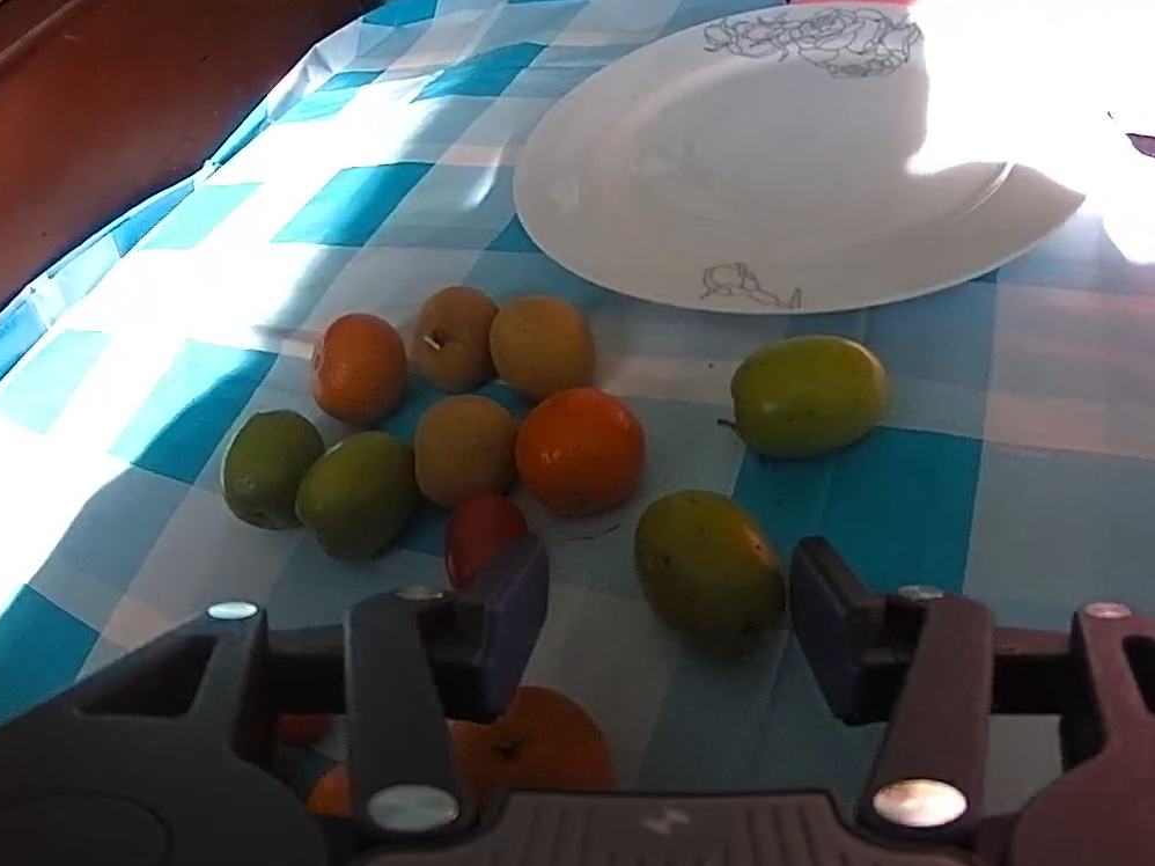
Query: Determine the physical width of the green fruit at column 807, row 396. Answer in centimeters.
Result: About 3.5 cm
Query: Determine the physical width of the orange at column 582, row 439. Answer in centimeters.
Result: About 3.0 cm
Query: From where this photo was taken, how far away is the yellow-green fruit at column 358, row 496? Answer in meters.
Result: About 0.200 m
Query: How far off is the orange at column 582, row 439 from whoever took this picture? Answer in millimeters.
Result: About 195 mm
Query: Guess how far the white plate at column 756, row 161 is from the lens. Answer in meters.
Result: About 0.295 m
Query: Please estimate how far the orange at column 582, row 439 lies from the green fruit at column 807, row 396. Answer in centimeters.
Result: About 5.2 cm
